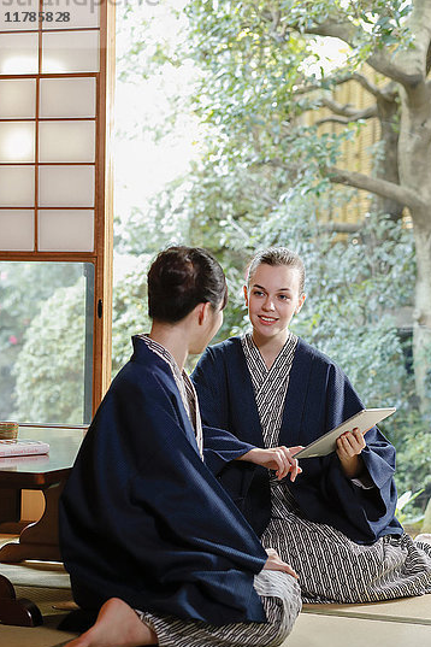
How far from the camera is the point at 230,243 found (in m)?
6.90

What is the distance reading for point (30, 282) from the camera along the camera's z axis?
23.3 ft

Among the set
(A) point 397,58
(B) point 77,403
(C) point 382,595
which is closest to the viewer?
(C) point 382,595

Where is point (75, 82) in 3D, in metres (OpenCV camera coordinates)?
(-0.70, -1.21, 4.92)

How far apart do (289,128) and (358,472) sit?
3.63m

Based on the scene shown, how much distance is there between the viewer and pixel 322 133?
6518 millimetres

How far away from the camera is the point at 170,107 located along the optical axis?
277 inches

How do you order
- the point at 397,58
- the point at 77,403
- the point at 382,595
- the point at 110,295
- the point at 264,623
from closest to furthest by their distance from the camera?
1. the point at 264,623
2. the point at 382,595
3. the point at 110,295
4. the point at 397,58
5. the point at 77,403

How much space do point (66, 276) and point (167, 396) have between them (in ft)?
16.7

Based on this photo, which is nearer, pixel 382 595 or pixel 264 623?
pixel 264 623

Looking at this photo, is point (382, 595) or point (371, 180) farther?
point (371, 180)

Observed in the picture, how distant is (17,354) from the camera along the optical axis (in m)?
7.30

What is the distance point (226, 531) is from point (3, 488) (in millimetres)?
724

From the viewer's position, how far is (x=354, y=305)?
633 centimetres

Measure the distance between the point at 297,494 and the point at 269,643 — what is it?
79 centimetres

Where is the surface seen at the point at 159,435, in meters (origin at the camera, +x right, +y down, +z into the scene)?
(-0.15, 0.30, 2.66)

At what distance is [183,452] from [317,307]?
3.82 m

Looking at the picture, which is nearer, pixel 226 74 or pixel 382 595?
pixel 382 595

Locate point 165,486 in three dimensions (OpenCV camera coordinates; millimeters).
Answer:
(-135, 438, 2645)

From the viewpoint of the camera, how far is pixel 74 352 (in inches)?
286

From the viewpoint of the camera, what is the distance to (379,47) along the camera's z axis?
6.18 m

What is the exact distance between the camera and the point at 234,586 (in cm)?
262

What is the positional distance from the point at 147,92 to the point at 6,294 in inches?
70.5
